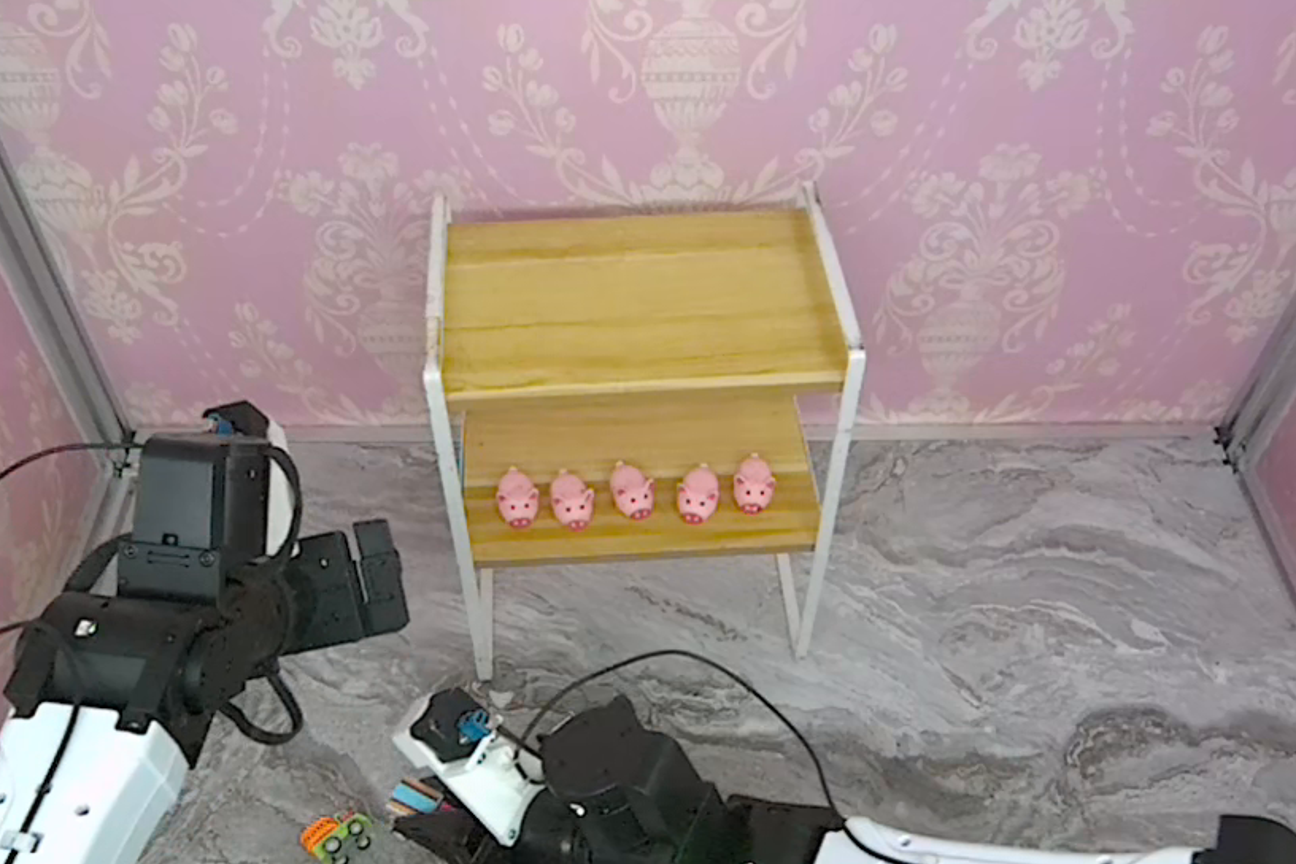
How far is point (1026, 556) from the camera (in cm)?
114.2
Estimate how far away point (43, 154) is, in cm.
102.6
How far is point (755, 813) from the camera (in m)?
0.629
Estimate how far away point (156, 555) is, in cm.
55.5
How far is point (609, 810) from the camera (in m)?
0.589
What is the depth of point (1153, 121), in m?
1.001
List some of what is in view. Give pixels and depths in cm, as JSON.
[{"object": "orange green toy truck", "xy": [331, 842], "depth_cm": 92.3}, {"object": "wooden two-tier shelf white frame", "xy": [604, 388], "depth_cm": 79.7}]
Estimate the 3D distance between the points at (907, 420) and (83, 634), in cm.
94.9
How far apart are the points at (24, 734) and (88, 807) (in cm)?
4.6
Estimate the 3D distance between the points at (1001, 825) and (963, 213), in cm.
53.9
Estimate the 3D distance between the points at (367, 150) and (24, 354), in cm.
39.8
